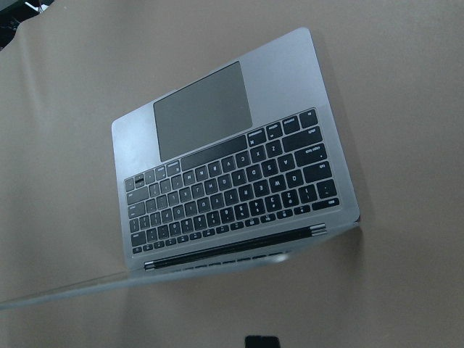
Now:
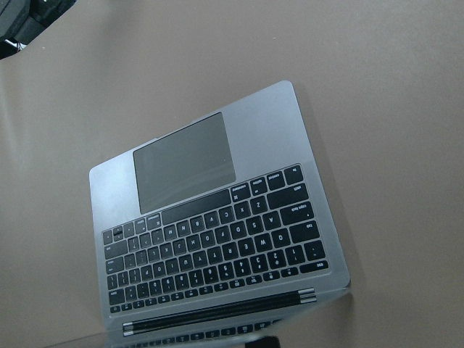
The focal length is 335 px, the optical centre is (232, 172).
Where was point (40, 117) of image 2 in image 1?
[64, 74]
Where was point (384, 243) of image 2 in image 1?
[394, 181]
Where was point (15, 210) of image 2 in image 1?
[41, 164]
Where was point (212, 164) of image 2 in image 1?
[230, 112]
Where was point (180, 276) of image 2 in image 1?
[198, 217]
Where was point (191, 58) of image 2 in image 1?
[210, 10]
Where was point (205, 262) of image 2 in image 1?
[222, 204]
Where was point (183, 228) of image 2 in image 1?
[201, 173]
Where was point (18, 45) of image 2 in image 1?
[39, 8]
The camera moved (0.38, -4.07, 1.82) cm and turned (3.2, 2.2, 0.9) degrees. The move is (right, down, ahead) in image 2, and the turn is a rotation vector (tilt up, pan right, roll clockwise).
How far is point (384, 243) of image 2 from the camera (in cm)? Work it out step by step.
Same point in image 1: (394, 181)
Lens distortion: small
Corrected for the turn = (394, 181) rotated by (-3.2, -2.2, -0.9) degrees = (379, 197)
Disparity in y = 197 − 243 = -46 px
Pixels from centre = 197 − 172 = 25 px
Depth = (focal length × move down − pixels from centre × move ahead) ÷ disparity = (335 × (-4.07) − 25 × 1.82) ÷ (-46) = (-1363.45 − 45.5) ÷ (-46) = -1408.95 ÷ (-46) = 30.6 cm
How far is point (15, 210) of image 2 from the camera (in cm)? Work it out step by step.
Same point in image 1: (41, 164)
Lens distortion: small
Corrected for the turn = (41, 164) rotated by (-3.2, -2.2, -0.9) degrees = (24, 186)
Disparity in y = 186 − 210 = -24 px
Pixels from centre = 186 − 172 = 14 px
Depth = (focal length × move down − pixels from centre × move ahead) ÷ disparity = (335 × (-4.07) − 14 × 1.82) ÷ (-24) = (-1363.45 − 25.48) ÷ (-24) = -1388.93 ÷ (-24) = 57.9 cm
